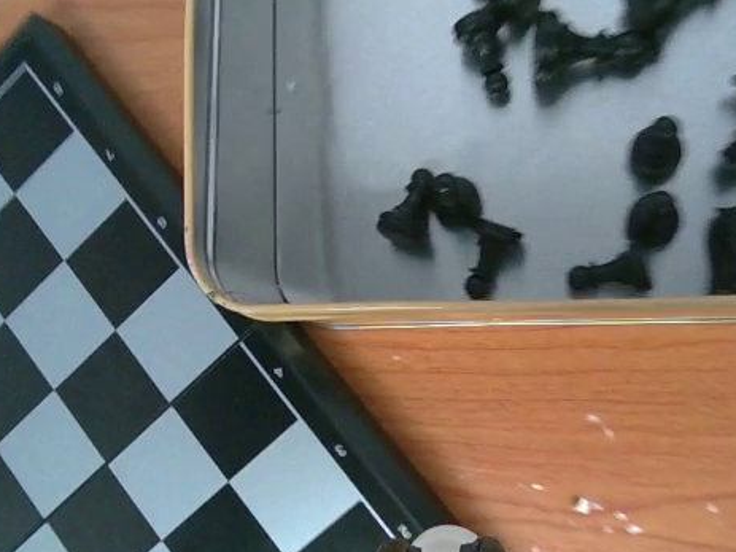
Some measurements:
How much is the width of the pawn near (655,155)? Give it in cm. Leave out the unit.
1.4
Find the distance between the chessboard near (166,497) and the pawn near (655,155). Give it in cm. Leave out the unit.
18.7
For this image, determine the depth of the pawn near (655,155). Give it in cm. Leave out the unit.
18.0
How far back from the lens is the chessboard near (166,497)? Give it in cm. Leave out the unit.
20.4
